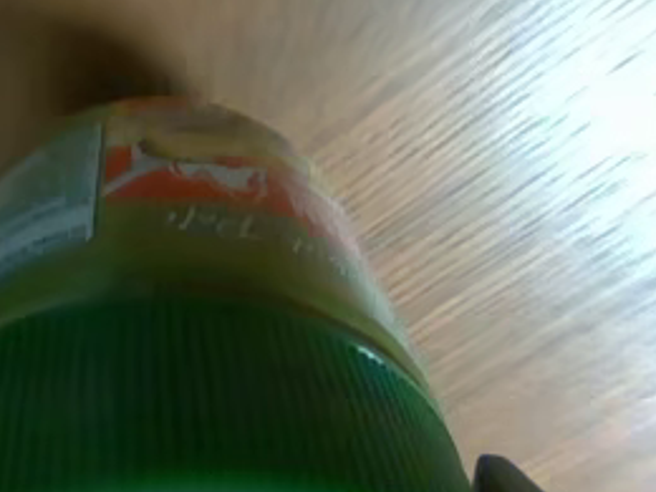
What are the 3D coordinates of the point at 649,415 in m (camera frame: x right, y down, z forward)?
(0.077, 0.041, 0.219)

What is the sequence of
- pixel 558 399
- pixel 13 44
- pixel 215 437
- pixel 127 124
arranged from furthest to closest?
pixel 558 399 → pixel 13 44 → pixel 127 124 → pixel 215 437

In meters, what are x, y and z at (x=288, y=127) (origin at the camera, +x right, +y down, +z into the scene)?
(-0.008, -0.023, 0.160)

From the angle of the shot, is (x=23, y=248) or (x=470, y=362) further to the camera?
(x=470, y=362)

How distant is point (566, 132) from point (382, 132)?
0.123 ft

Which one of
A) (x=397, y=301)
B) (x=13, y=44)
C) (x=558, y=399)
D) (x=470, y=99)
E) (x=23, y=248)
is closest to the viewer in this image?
(x=23, y=248)

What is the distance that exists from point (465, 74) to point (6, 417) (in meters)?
0.12

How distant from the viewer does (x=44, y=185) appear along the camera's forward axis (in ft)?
0.31

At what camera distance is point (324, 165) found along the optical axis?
0.17 m

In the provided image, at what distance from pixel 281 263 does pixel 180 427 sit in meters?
0.03

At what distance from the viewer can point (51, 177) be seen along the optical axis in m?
0.10

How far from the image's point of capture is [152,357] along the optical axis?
66mm

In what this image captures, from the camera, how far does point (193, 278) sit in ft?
0.25

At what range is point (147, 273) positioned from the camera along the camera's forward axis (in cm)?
7.4

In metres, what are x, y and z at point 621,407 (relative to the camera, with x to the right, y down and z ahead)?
(0.070, 0.039, 0.216)

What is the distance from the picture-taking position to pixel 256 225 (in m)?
0.09

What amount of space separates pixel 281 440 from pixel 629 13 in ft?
0.43

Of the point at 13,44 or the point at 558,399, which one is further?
the point at 558,399

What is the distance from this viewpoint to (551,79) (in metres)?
0.17

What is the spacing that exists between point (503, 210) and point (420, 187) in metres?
0.02

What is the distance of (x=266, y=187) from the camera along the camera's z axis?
99 millimetres

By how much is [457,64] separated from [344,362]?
0.324 ft

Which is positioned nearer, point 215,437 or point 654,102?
point 215,437
